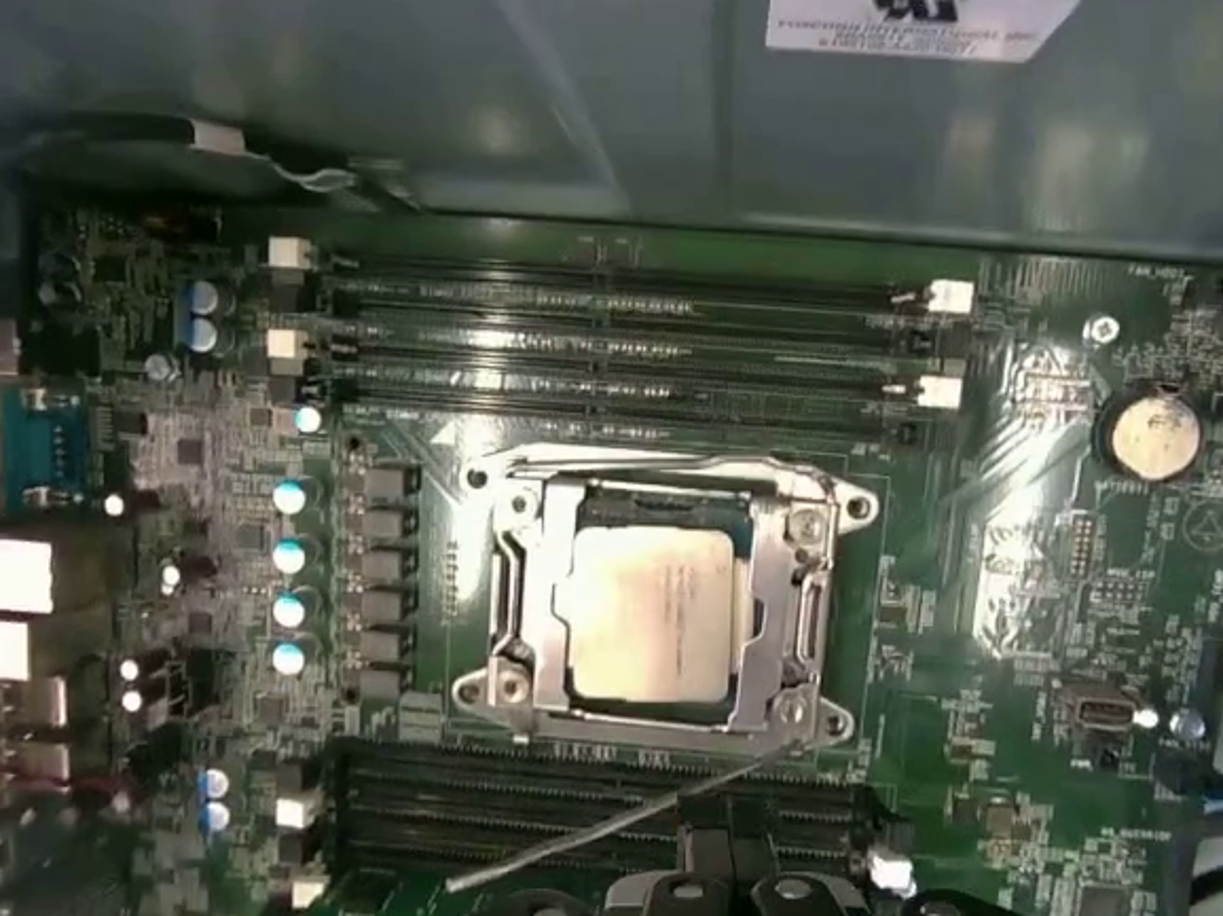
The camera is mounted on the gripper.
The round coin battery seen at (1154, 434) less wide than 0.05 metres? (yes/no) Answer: yes
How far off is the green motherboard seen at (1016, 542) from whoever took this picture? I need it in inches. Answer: 8.2 inches
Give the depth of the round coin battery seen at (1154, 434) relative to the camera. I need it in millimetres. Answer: 197 millimetres
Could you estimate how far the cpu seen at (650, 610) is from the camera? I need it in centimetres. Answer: 20.6 centimetres
